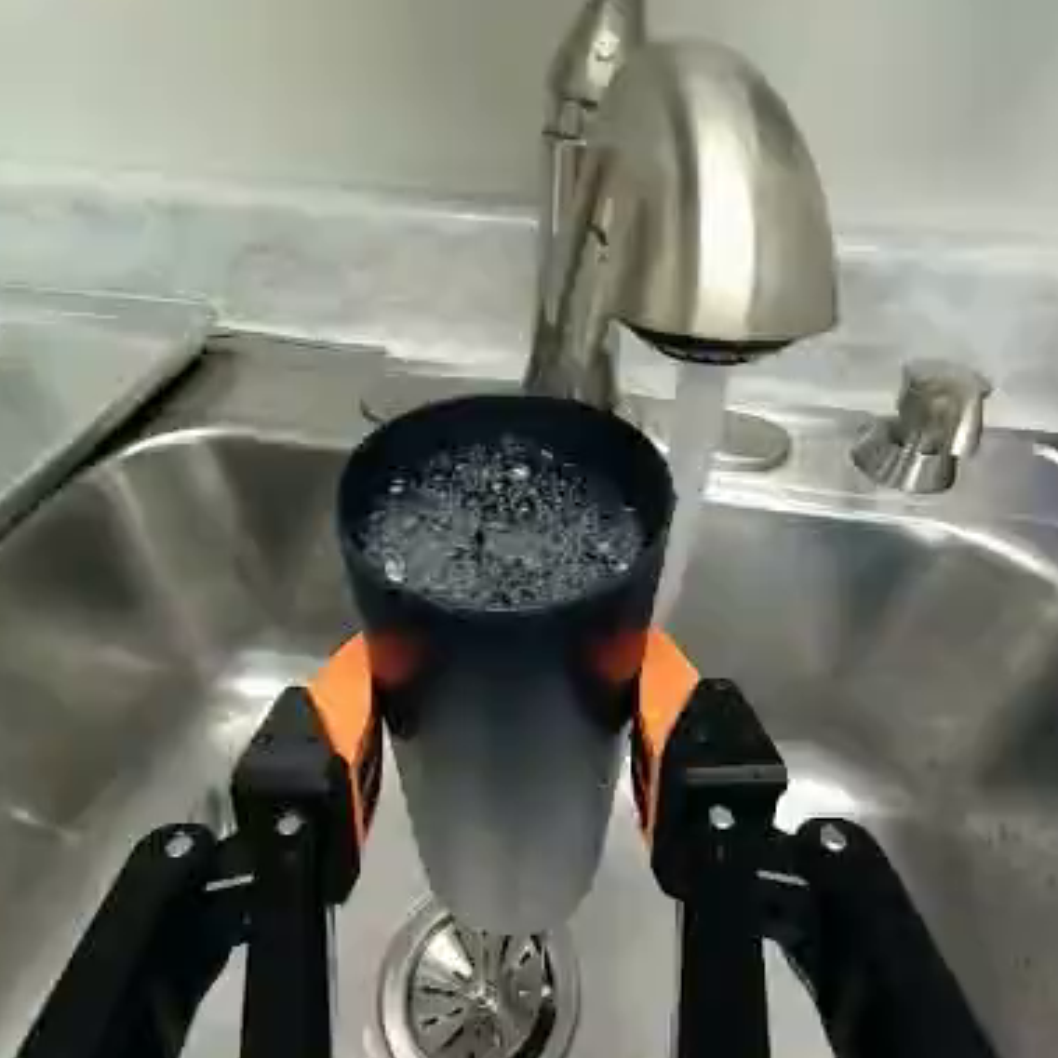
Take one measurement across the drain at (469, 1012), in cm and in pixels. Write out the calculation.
Physical span ≈ 11.0 cm
Endpoints: (379, 991), (569, 1036)
Apparent span = √((569 − 379)² + (1036 − 991)²) = 195 px
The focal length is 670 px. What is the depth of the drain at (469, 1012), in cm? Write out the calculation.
Depth = focal length × physical span / apparent span = 670 × 11.0 / 195 = 37.8 cm
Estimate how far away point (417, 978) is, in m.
0.392
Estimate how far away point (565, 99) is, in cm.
29.0
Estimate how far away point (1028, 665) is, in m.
0.334
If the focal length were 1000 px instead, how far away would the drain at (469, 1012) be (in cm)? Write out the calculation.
Depth = focal length × physical span / apparent span = 1000 × 11.0 / 195 = 56.4 cm
